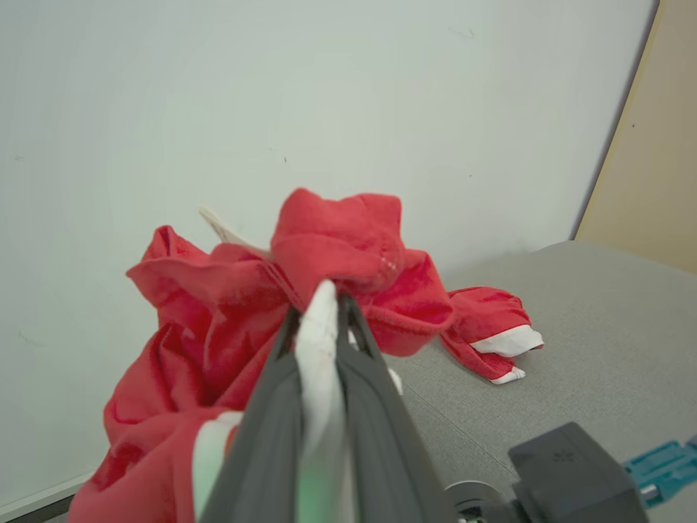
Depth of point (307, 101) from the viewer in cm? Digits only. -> 60.2
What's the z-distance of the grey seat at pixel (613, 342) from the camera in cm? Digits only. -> 62.2
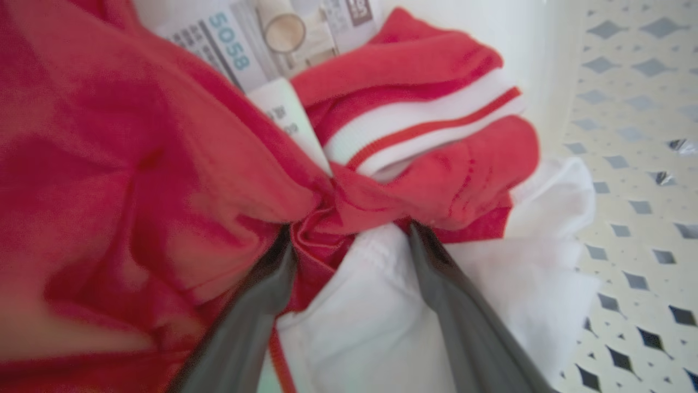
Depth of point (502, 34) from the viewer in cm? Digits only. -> 10.2
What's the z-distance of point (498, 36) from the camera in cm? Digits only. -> 10.3
